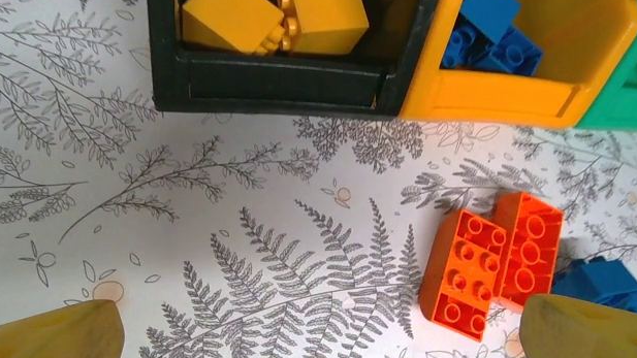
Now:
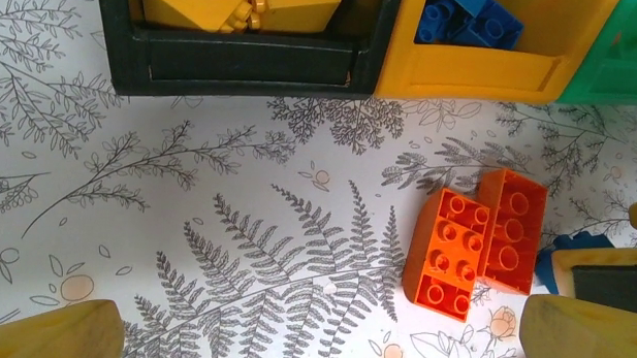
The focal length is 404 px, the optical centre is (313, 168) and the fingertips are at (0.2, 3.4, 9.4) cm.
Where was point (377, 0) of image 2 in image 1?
[405, 28]
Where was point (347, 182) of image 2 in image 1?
[367, 199]
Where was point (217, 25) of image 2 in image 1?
[252, 47]
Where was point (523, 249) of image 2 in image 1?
[539, 271]
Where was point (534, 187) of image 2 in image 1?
[550, 210]
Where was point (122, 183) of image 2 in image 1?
[153, 193]
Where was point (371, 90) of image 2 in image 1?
[396, 112]
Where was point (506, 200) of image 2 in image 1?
[523, 223]
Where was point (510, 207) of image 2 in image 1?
[526, 229]
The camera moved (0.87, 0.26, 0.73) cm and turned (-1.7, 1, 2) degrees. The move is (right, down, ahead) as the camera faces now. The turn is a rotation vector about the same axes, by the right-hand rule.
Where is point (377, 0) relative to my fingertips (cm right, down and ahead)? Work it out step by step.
In image 1: (405, 28)
Lens distortion: small
With the camera's turn undone = (405, 28) rotated by (1.7, -1, -2) degrees = (393, 12)
Parallax in x = 393 − 377 = 16 px
Pixels from centre = 393 − 313 = 80 px
Depth = (focal length × move right − pixels from centre × move ahead) / parallax = (404 × 0.87 − 80 × 0.73) / 16 = (351.48 − 58.4) / 16 = 293.08 / 16 = 18.3 cm
Right of the camera = (x − centre x) × depth / focal length = (377 − 313) × 18.3 / 404 = 2.9 cm
Down from the camera = (y − centre y) × depth / focal length = (0 − 168) × 18.3 / 404 = -7.6 cm
Offset = (right, down, depth) − fingertips = (2.9, -7.6, 18.3) − (0.2, 3.4, 9.4) = (2.7, -11.0, 8.9) cm
Is that point where the fingertips would close? no
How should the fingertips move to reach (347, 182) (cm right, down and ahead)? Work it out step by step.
In image 1: (367, 199)
Lens distortion: small
With the camera's turn undone = (367, 199) rotated by (1.7, -1, -2) degrees = (361, 185)
Parallax in x = 361 − 347 = 14 px
Pixels from centre = 361 − 313 = 48 px
Depth = (focal length × move right − pixels from centre × move ahead) / parallax = (404 × 0.87 − 48 × 0.73) / 14 = (351.48 − 35.04) / 14 = 316.44 / 14 = 22.6 cm
Right of the camera = (x − centre x) × depth / focal length = (347 − 313) × 22.6 / 404 = 1.9 cm
Down from the camera = (y − centre y) × depth / focal length = (182 − 168) × 22.6 / 404 = 0.8 cm
Offset = (right, down, depth) − fingertips = (1.9, 0.8, 22.6) − (0.2, 3.4, 9.4) = (1.7, -2.6, 13.2) cm
Is that point where the fingertips would close? no
